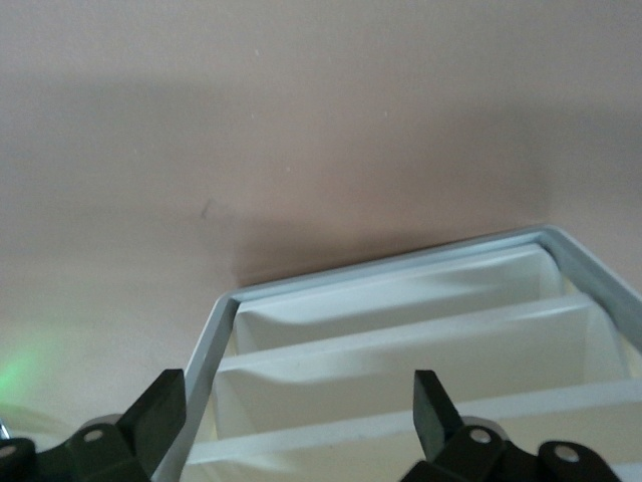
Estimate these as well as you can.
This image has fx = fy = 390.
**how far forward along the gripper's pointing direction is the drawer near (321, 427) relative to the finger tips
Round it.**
Around 4 centimetres forward.

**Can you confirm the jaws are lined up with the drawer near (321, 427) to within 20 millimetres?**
No

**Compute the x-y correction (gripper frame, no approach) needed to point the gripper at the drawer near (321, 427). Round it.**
Move the gripper 1 centimetre right and 4 centimetres down.

